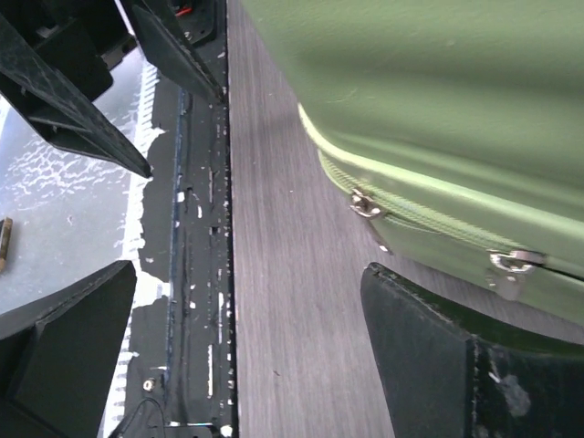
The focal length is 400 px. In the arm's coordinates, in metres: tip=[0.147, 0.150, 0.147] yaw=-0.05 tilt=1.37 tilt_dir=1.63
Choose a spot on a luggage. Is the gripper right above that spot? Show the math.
Luggage: pixel (473, 98)
Spot straight below the gripper: (346, 336)
Error right in the image ≈ 0.082 m
Error up in the image ≈ 0.010 m
Image right, in the arm's axes = (cos(yaw), sin(yaw)) = (cos(-0.05), sin(-0.05)) = (0.999, -0.050)
Image up, in the arm's axes = (-sin(yaw), cos(yaw)) = (0.050, 0.999)
Move = error right × image right + error up × image up = 0.082 × (0.999, -0.050) + 0.010 × (0.050, 0.999) = (0.082, 0.006) m
New position = tip + move = (0.147, 0.150) + (0.082, 0.006) = (0.229, 0.156) m
Distance to move = √(0.082² + 0.006²) = 0.082 m
Lined up (within 0.02 m)? 0.082 ≥ 0.02, so no
